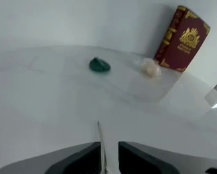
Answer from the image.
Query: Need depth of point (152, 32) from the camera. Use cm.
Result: Roughly 34.4 centimetres from the viewpoint.
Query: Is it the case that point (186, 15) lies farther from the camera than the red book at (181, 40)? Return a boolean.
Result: false
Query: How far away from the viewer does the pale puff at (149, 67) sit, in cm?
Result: 28.7 centimetres from the camera.
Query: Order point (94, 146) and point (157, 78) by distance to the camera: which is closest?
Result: I'd say point (94, 146).
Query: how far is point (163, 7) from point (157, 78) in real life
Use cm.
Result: Close to 25.7 centimetres.
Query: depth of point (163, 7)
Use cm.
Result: Roughly 28.1 centimetres.
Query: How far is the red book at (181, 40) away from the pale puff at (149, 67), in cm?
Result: Looks like 18.0 centimetres.
